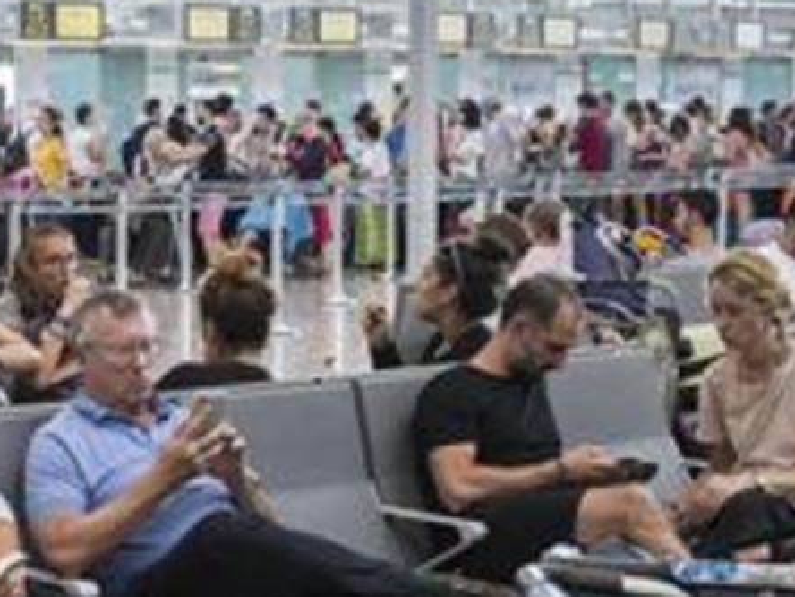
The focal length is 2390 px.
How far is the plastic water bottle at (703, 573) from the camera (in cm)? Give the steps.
Edges: (671, 572), (744, 572)
Actual size ≈ 11.7 cm
Size in pixels = 744 - 671 = 73 px
Distance from the camera = focal length * actual size / size in pixels = 2390 * 11.7 / 73 = 383.1 cm
